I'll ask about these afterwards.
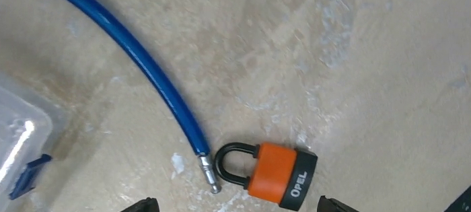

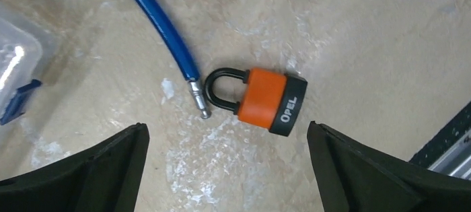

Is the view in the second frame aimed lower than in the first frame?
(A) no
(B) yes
(B) yes

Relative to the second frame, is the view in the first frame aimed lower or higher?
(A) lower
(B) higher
(B) higher

